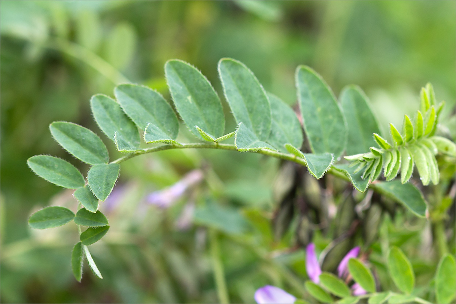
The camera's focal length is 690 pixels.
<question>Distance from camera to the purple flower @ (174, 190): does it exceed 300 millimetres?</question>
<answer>No</answer>
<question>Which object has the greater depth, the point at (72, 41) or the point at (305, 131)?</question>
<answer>The point at (72, 41)</answer>
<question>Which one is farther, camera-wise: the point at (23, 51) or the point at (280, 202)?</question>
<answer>The point at (23, 51)</answer>
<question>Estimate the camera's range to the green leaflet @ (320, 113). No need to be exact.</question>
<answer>Approx. 125 millimetres</answer>
